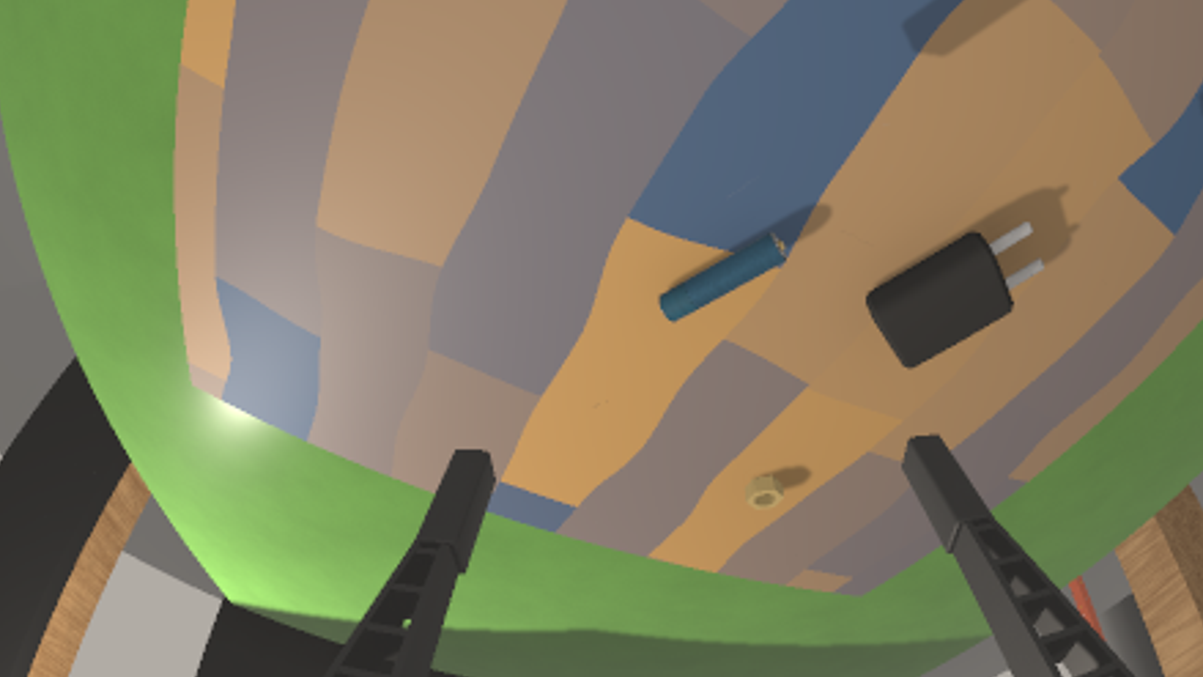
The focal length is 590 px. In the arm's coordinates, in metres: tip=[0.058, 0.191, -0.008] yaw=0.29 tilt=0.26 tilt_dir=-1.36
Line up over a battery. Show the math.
Battery: at (722, 278)
Where the gripper would land: (694, 309)
Offset right in the image ~ 0.008 m
Offset up in the image ~ 0.012 m
Image right, in the arm's axes = (cos(yaw), sin(yaw)) = (cos(0.29), sin(0.29)) = (0.958, 0.286)
Image up, in the arm's axes = (-sin(yaw), cos(yaw)) = (-0.286, 0.958)
Move = offset right * image right + offset up * image up = 0.008 * (0.958, 0.286) + 0.012 * (-0.286, 0.958) = (0.004, 0.014) m
Target = tip + move = (0.058, 0.191) + (0.004, 0.014) = (0.062, 0.205) m
Distance to move = sqrt(0.004**2 + 0.014**2) = 0.015 m
Lined up before the move (within 0.02 m)? 0.015 < 0.02, so yes
